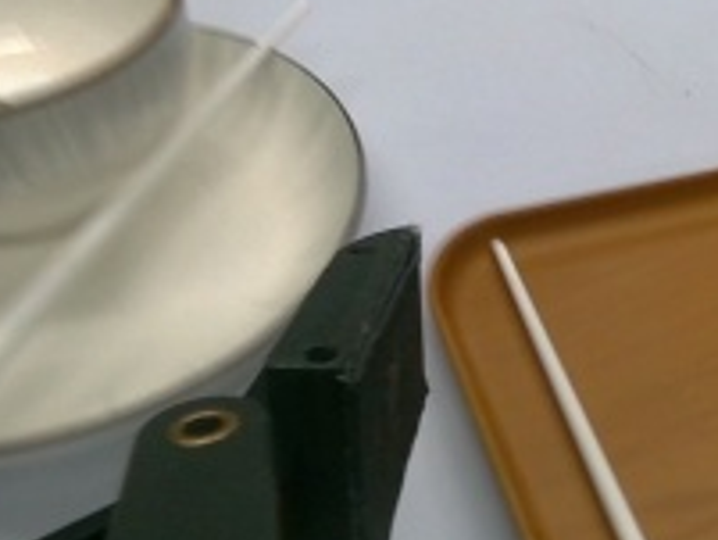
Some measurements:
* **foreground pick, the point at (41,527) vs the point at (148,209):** The point at (41,527)
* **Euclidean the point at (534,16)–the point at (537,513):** 253 mm
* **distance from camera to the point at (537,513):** 191 mm
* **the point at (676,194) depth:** 260 mm
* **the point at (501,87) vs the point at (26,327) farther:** The point at (501,87)
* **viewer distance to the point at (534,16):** 361 mm
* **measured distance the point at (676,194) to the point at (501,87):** 96 mm
